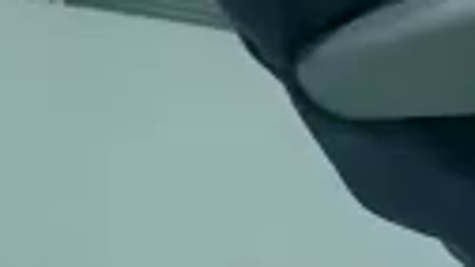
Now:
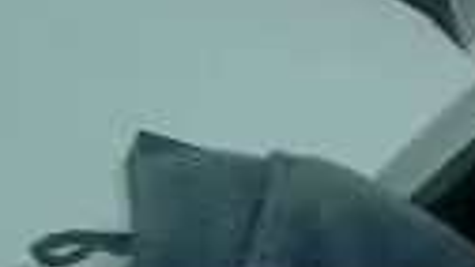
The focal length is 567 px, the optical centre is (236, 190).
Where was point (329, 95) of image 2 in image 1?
[254, 195]
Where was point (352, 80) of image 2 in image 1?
[282, 168]
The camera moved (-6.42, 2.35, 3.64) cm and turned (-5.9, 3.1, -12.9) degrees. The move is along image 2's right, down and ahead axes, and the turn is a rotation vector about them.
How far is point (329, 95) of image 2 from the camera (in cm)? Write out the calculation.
Match in image 1: (254, 195)
Lens distortion: small
Corrected for the turn = (254, 195) rotated by (5.9, -3.1, 12.9) degrees = (229, 137)
Disparity in x = 229 - 329 = -100 px
Pixels from centre = 229 - 236 = -7 px
Depth = (focal length * move right - pixels from centre * move ahead) / disparity = (567 * (-6.42) - (-7) * 3.64) / (-100) = (-3640.14 - (-25.48)) / (-100) = -3614.66 / (-100) = 36.1 cm
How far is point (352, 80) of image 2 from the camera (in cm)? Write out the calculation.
Match in image 1: (282, 168)
Lens distortion: small
Corrected for the turn = (282, 168) rotated by (5.9, -3.1, 12.9) degrees = (262, 117)
Disparity in x = 262 - 352 = -90 px
Pixels from centre = 262 - 236 = 26 px
Depth = (focal length * move right - pixels from centre * move ahead) / disparity = (567 * (-6.42) - 26 * 3.64) / (-90) = (-3640.14 - 94.64) / (-90) = -3734.78 / (-90) = 41.5 cm
